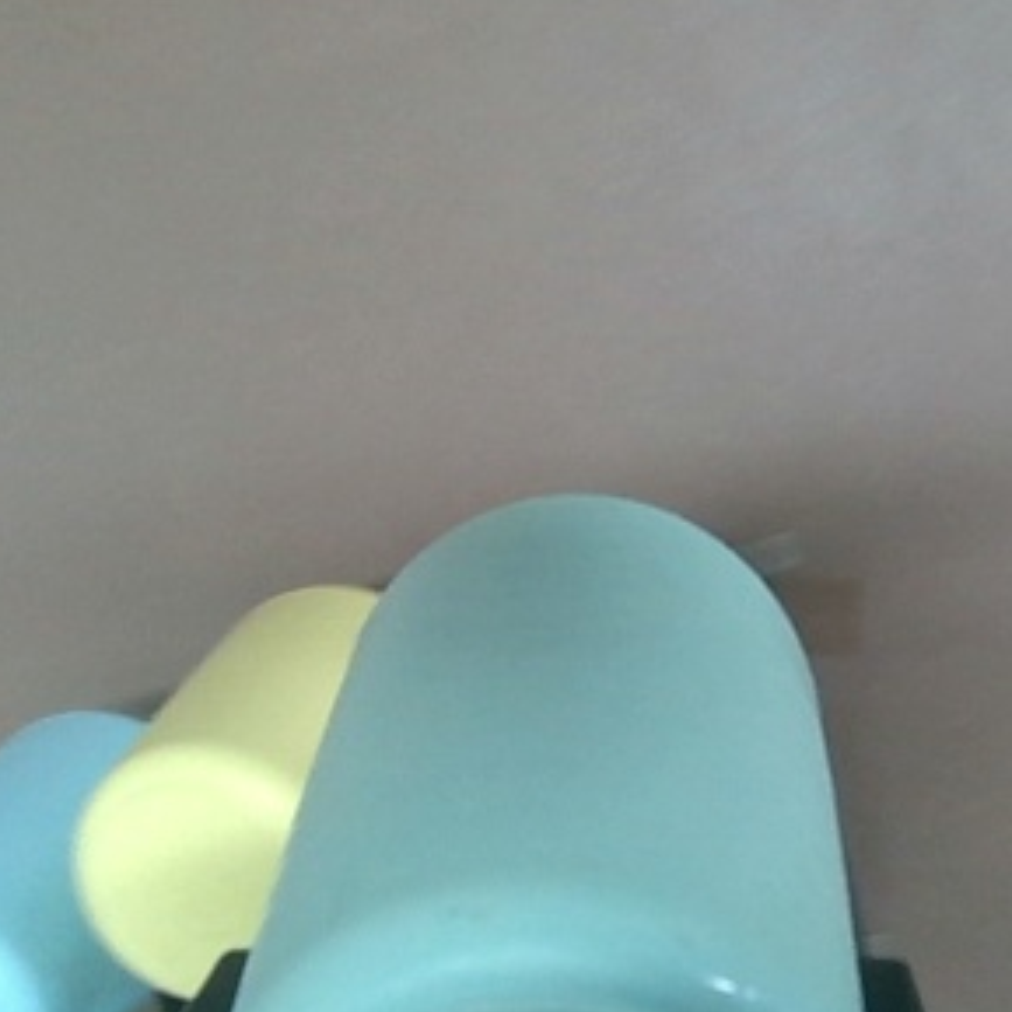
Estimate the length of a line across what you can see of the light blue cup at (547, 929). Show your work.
True size ≈ 5.3 cm
Edge pixels: (264, 929), (849, 929)
Size in pixels = 849 − 264 = 585 px
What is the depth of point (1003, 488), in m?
0.397
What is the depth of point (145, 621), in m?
0.430
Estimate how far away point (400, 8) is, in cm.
39.0
